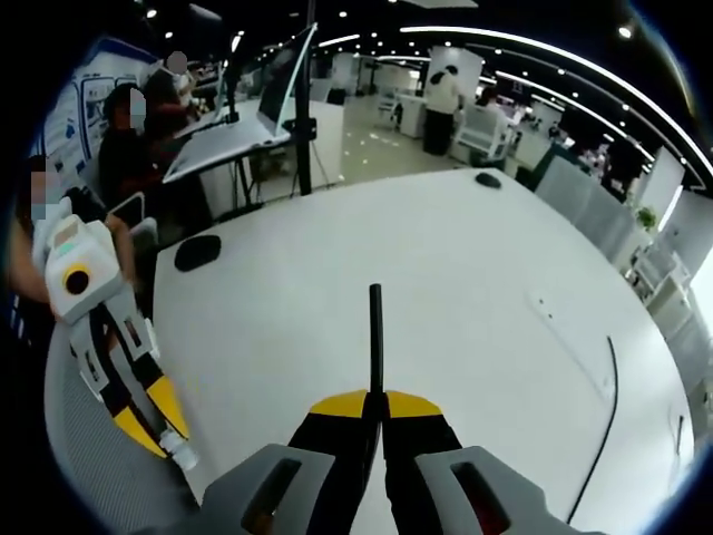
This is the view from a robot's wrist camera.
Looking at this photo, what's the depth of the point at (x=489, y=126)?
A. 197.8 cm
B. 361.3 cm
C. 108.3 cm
A
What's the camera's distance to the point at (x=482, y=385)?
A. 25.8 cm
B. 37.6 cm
A
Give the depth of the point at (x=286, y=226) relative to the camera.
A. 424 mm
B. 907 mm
A
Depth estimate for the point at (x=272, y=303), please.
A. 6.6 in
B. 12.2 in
B
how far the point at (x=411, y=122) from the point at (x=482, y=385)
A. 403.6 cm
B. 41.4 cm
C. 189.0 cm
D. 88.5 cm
A
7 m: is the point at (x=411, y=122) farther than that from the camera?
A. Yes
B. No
B
